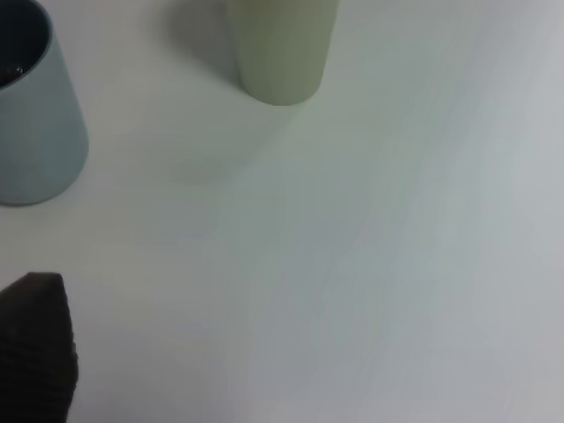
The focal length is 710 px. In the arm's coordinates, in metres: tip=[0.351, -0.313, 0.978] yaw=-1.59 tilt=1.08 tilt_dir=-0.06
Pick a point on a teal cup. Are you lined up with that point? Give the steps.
Teal cup: pixel (16, 100)
Where the gripper would land if lowered straight down: below the image
Gap right in the image ~ -0.136 m
Gap up in the image ~ 0.170 m
Image right, in the arm's axes = (cos(yaw), sin(yaw)) = (cos(-1.59), sin(-1.59)) = (-0.019, -1.000)
Image up, in the arm's axes = (-sin(yaw), cos(yaw)) = (1.000, -0.019)
Move = gap right * image right + gap up * image up = -0.136 * (-0.019, -1.000) + 0.170 * (1.000, -0.019) = (0.173, 0.133) m
Target = tip + move = (0.351, -0.313) + (0.173, 0.133) = (0.524, -0.180) m
Distance to move = sqrt(0.173**2 + 0.133**2) = 0.218 m
Lined up (within 0.02 m)? 0.218 >= 0.02, so no
